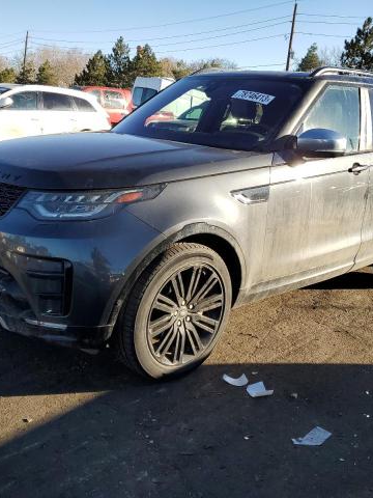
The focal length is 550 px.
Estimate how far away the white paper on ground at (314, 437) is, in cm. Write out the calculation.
Edges: (295, 445), (325, 429)
Real span ~ 18.2 cm
Span in pixels = sqrt((325 - 295)**2 + (445 - 429)**2) = 34 px
Distance from the camera = focal length * real span / span in pixels = 550 * 18.2 / 34 = 294.4 cm
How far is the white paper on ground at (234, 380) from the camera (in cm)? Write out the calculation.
Edges: (223, 380), (248, 379)
Real span ~ 15.8 cm
Span in pixels = sqrt((248 - 223)**2 + (380 - 379)**2) = 25 px
Distance from the camera = focal length * real span / span in pixels = 550 * 15.8 / 25 = 347.6 cm
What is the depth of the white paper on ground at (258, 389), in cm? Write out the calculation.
Edges: (247, 393), (272, 390)
Real span ~ 15.5 cm
Span in pixels = sqrt((272 - 247)**2 + (393 - 390)**2) = 25 px
Distance from the camera = focal length * real span / span in pixels = 550 * 15.5 / 25 = 341.0 cm
